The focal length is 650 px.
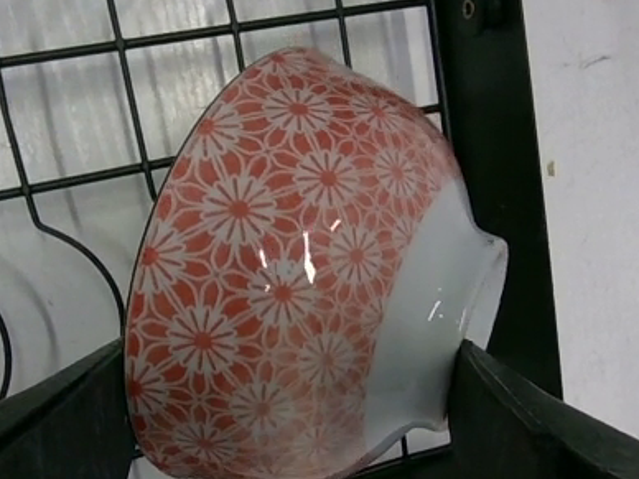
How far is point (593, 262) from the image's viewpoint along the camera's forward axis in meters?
0.280

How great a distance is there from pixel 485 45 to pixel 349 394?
0.121 meters

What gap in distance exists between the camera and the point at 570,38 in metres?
0.267

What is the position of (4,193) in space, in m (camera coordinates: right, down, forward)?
(-0.093, -0.013, 0.189)

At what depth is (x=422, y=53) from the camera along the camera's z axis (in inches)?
9.74

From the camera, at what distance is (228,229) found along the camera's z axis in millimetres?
120

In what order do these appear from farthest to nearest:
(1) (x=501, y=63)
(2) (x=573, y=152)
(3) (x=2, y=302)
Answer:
(2) (x=573, y=152) > (3) (x=2, y=302) > (1) (x=501, y=63)

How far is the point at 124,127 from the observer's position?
0.728ft

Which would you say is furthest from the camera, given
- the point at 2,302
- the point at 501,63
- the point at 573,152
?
the point at 573,152

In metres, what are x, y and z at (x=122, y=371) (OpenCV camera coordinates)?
(-0.040, 0.027, 0.129)

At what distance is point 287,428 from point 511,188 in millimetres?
112

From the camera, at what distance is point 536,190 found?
18.8 cm

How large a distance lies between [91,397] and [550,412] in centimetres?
7.7

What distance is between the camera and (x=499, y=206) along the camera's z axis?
0.679ft

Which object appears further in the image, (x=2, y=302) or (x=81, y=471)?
(x=2, y=302)

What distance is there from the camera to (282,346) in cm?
12.0

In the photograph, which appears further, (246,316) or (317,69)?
(317,69)

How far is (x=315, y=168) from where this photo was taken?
12.6 cm

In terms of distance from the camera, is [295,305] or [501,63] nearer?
[295,305]

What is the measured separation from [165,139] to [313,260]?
0.404 ft

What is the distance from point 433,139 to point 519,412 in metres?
0.070

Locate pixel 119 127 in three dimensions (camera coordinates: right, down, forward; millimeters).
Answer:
(-68, -38, 221)
